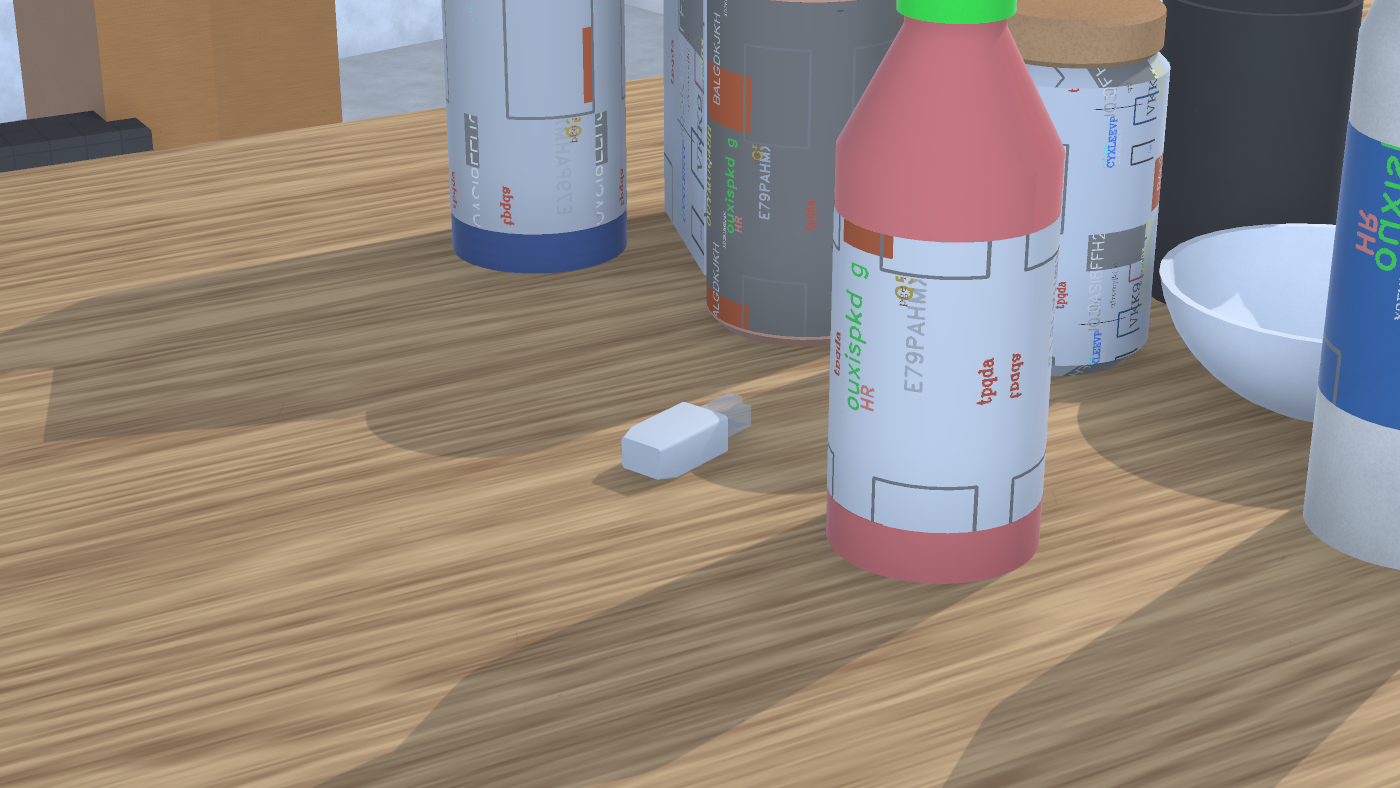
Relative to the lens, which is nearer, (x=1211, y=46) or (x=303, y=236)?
(x=1211, y=46)

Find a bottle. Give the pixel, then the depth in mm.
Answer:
[943, 303], 571 mm

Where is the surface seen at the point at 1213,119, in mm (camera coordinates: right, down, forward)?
(171, -92, 759)

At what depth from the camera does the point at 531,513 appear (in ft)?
2.103

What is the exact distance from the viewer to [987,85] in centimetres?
56.1

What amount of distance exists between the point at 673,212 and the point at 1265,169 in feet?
0.746

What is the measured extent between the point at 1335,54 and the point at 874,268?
254 millimetres

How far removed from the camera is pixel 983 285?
1.870ft

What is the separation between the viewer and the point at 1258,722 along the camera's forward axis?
0.538 meters

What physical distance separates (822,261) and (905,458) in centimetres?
16.4

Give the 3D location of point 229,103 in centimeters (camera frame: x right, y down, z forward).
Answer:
(-61.9, -38.2, 299.1)

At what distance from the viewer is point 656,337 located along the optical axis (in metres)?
0.765

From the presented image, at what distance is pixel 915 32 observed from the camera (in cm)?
56.6

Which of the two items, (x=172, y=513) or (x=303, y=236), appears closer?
(x=172, y=513)

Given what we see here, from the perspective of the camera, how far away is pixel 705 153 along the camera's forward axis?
0.801 meters

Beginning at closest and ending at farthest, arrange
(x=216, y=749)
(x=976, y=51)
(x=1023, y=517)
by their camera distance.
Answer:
1. (x=216, y=749)
2. (x=976, y=51)
3. (x=1023, y=517)

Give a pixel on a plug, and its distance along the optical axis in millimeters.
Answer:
(684, 437), 660 millimeters

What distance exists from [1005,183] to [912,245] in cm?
2.8

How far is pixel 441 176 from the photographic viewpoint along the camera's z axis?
36.59 inches
